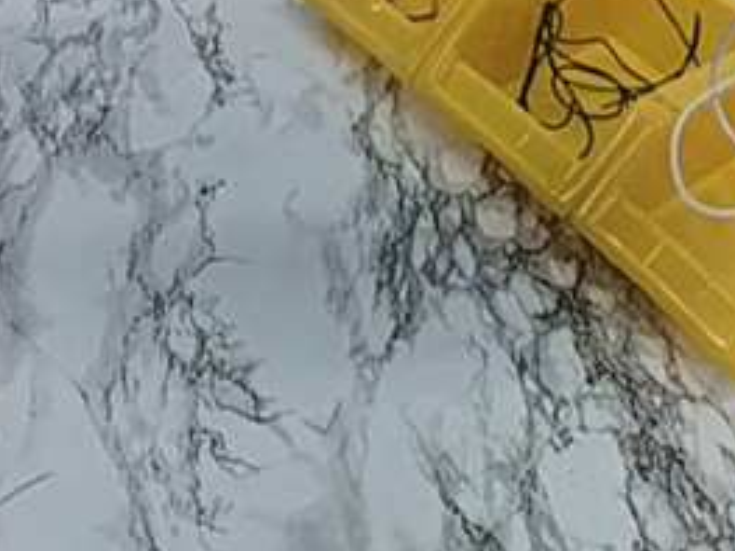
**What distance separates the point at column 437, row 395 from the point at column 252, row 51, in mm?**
260

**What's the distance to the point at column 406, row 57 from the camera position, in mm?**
529

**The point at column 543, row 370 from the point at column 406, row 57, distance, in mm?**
195

